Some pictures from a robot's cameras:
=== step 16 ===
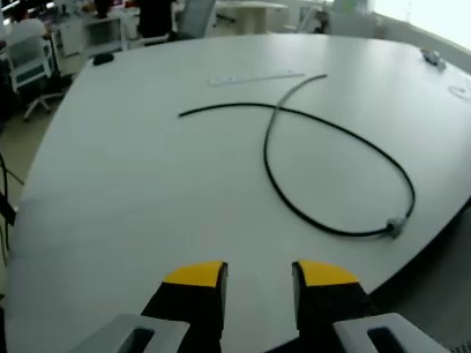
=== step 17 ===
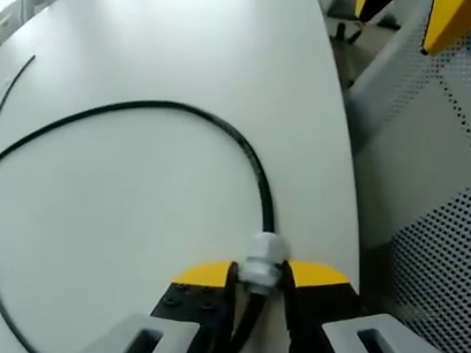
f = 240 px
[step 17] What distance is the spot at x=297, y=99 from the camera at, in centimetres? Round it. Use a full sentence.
Along the camera's viewing axis, the spot at x=297, y=99 is 19 centimetres out.

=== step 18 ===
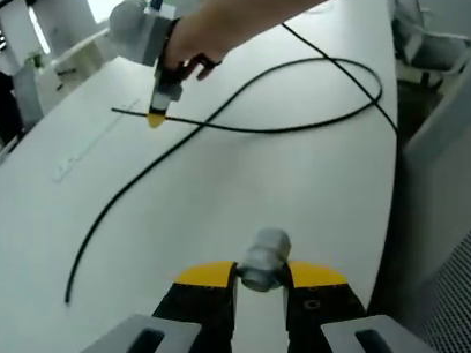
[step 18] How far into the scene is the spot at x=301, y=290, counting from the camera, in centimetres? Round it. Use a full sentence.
The camera is separated from the spot at x=301, y=290 by 8 centimetres.

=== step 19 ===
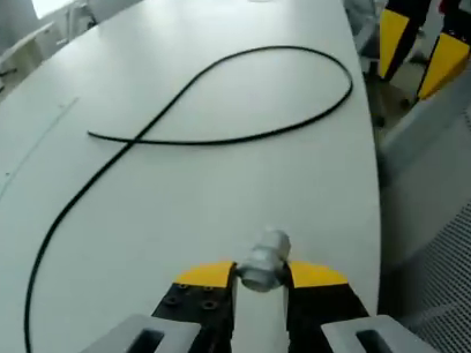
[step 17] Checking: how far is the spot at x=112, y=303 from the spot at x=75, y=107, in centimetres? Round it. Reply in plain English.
Straight-line distance, the spot at x=112, y=303 to the spot at x=75, y=107: 20 centimetres.

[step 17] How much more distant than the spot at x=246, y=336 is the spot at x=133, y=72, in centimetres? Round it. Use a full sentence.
Along the optical axis, the spot at x=133, y=72 is offset behind the spot at x=246, y=336 by 13 centimetres.

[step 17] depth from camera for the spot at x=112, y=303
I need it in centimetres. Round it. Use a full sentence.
Along the camera's viewing axis, the spot at x=112, y=303 is 12 centimetres out.

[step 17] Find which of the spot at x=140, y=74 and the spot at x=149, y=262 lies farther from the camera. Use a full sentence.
Looking at the spot at x=140, y=74 and the spot at x=149, y=262, the one further back is the spot at x=140, y=74.

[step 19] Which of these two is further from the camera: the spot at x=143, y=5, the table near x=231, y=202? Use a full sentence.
For the spot at x=143, y=5 versus the table near x=231, y=202, the deeper object is the spot at x=143, y=5.

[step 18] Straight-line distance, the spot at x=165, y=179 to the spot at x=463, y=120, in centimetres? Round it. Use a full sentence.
Between the spot at x=165, y=179 and the spot at x=463, y=120, the distance is 39 centimetres.

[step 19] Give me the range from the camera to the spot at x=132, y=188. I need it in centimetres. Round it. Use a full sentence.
The z-distance from the camera to the spot at x=132, y=188 is 27 centimetres.

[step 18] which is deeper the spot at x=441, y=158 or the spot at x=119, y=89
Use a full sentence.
When the spot at x=441, y=158 and the spot at x=119, y=89 are compared by camera distance, the farther is the spot at x=119, y=89.

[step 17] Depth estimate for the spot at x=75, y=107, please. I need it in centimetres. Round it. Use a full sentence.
From the lens, the spot at x=75, y=107 is about 22 centimetres away.

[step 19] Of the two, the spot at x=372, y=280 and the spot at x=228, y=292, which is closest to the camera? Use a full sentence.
Of the spot at x=372, y=280 and the spot at x=228, y=292, the shallower in depth is the spot at x=228, y=292.

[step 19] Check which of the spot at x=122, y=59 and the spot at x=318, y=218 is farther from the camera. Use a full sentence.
Comparing the spot at x=122, y=59 with the spot at x=318, y=218, the object at greater depth is the spot at x=122, y=59.

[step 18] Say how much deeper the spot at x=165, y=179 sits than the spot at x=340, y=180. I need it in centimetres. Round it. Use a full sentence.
How much farther the spot at x=165, y=179 is than the spot at x=340, y=180 from the camera: 8 centimetres.

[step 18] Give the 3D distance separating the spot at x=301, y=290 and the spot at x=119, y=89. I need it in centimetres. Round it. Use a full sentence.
Going straight from the spot at x=301, y=290 to the spot at x=119, y=89 covers 77 centimetres.

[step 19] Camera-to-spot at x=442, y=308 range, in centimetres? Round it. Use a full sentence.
The estimated depth of the spot at x=442, y=308 from the camera is 13 centimetres.

